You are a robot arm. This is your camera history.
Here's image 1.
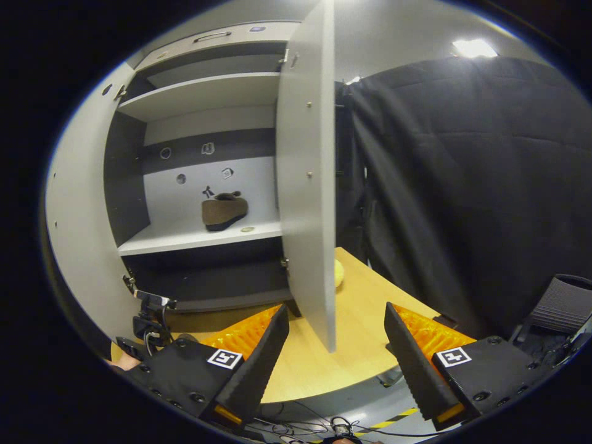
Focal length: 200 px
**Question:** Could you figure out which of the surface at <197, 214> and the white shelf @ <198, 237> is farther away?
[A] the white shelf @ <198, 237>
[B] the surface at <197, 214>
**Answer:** [B]

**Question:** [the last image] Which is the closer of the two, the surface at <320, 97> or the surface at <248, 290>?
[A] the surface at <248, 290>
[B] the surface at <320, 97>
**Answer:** [B]

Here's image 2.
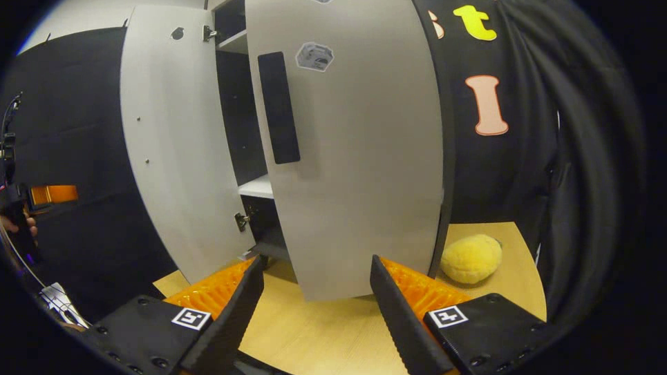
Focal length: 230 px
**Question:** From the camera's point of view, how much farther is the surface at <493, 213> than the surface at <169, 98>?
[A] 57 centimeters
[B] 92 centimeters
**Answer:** [A]

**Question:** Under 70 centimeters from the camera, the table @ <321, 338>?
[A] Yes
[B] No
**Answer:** [A]

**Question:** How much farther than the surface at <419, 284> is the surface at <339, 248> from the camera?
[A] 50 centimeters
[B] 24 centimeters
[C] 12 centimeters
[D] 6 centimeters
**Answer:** [B]

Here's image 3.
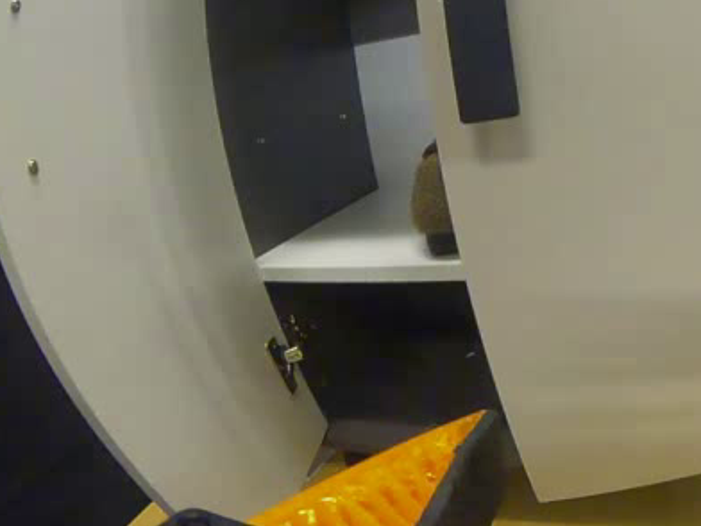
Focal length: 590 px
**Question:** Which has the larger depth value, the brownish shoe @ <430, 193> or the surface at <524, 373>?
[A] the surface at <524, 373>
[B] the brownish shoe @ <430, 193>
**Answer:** [B]

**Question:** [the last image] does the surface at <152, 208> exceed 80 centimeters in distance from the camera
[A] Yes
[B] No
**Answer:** [B]

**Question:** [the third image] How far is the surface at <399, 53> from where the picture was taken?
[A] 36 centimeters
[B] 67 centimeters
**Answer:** [B]

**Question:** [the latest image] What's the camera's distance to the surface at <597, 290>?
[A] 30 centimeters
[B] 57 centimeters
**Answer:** [A]

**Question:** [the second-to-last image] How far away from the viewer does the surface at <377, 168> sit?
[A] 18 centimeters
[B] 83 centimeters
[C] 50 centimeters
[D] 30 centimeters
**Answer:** [D]

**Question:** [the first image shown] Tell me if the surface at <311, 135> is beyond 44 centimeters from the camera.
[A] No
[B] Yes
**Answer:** [A]

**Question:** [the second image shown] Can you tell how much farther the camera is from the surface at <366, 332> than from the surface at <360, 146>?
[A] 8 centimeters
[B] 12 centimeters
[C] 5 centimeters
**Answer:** [B]

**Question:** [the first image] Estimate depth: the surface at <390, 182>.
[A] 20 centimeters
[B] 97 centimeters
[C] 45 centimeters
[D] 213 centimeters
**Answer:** [B]

